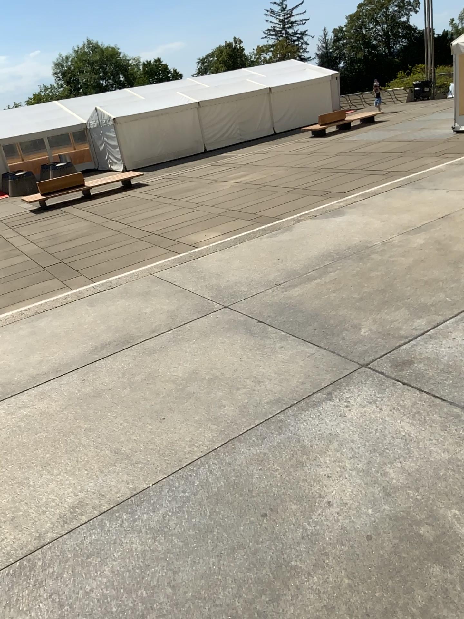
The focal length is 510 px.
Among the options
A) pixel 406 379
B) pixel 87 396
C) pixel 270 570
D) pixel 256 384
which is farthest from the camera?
pixel 87 396

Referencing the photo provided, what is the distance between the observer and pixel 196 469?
218 cm

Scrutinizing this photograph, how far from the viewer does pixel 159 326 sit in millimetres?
3740

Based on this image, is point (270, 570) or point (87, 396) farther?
point (87, 396)

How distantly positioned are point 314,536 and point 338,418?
0.68 m

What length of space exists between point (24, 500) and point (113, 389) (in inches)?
34.1

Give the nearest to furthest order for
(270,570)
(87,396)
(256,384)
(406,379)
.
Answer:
1. (270,570)
2. (406,379)
3. (256,384)
4. (87,396)

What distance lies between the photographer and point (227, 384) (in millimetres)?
2787

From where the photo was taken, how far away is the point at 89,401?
113 inches

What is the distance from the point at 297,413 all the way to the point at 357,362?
0.51m

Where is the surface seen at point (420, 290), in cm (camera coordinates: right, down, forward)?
(126, -8, 338)

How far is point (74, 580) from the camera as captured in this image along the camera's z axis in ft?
5.73

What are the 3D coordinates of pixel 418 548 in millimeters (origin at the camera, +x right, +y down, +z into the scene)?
(600, 789, 1634)

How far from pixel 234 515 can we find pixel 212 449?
42 centimetres

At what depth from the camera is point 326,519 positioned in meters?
1.80

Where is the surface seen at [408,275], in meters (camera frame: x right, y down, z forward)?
(1.26, -0.19, 3.62)

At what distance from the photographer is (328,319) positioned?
3.22 m

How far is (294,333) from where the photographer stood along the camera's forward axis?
3152 millimetres

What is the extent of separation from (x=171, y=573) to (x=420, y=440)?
3.62ft

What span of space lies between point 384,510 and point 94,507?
1.13m

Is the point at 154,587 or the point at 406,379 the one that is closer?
the point at 154,587

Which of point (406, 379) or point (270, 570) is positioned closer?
point (270, 570)

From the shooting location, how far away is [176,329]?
3.62 m
